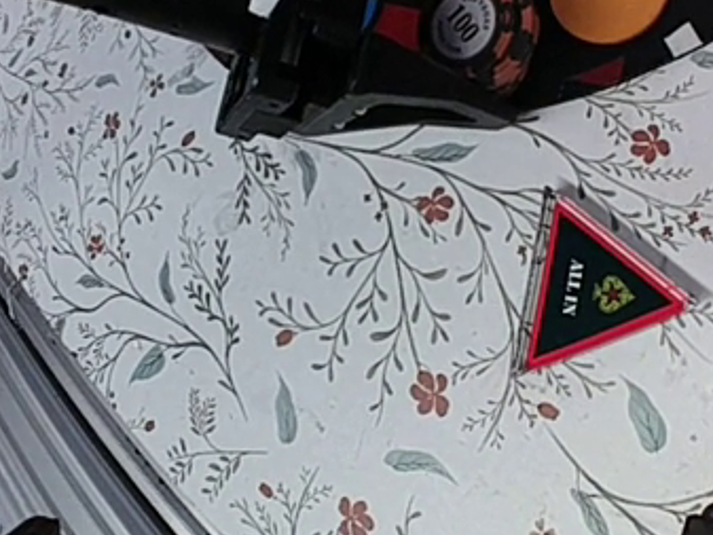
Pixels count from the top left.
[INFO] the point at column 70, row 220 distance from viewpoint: 44.4 cm
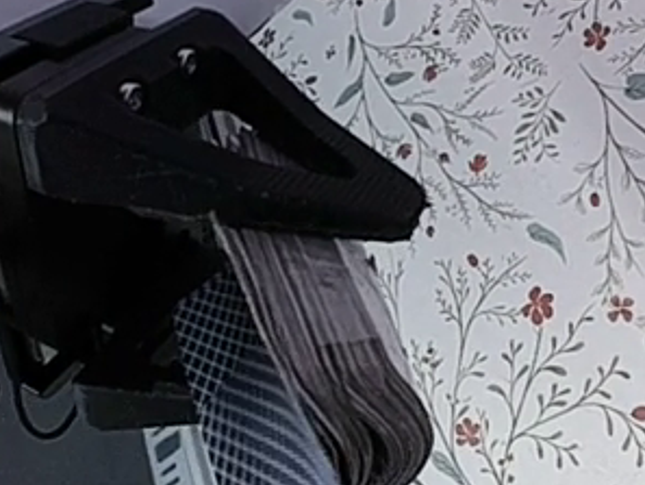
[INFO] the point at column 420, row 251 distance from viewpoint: 43.9 cm
